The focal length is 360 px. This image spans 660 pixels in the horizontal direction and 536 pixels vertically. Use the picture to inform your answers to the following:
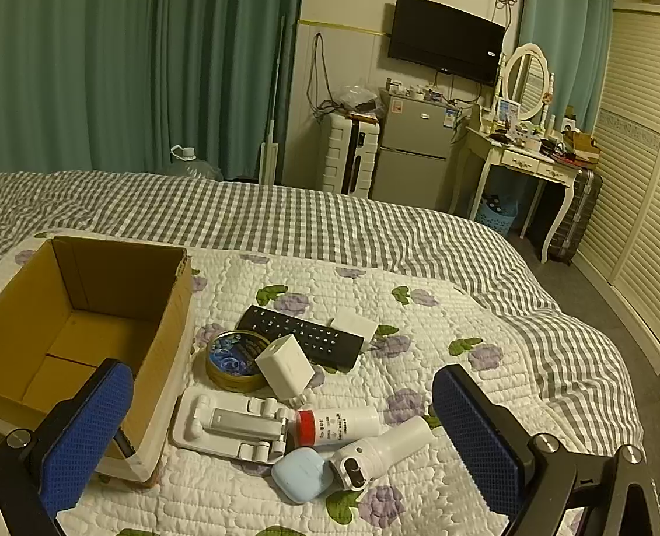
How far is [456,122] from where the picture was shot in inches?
73.32

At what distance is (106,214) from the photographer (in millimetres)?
569

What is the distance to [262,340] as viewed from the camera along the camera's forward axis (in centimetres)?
39.7

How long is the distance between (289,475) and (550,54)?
272.4 cm

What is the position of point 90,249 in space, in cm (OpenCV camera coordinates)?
(-27.2, -2.0, 34.6)

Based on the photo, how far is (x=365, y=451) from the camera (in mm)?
295

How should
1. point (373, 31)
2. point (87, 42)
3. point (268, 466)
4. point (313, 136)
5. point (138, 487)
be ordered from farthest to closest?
point (313, 136) → point (373, 31) → point (87, 42) → point (268, 466) → point (138, 487)

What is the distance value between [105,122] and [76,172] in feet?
3.614

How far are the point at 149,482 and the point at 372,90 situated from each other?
2055 millimetres

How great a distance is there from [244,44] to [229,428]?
7.519 ft

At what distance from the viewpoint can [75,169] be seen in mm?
1290

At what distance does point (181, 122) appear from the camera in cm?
216.4

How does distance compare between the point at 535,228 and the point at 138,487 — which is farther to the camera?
the point at 535,228

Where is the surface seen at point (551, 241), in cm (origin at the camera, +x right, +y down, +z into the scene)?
(158.6, -17.2, 220.8)

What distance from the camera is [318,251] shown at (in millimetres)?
581

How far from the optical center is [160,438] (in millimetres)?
254

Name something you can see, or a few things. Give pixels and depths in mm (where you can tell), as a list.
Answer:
- blue case (303, 475): 290 mm
- black remote (303, 337)
- phone stand (227, 425): 301 mm
- red-capped tube (338, 428): 314 mm
- white cube (285, 367): 339 mm
- round tin (236, 361): 362 mm

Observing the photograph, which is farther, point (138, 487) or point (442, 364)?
point (442, 364)
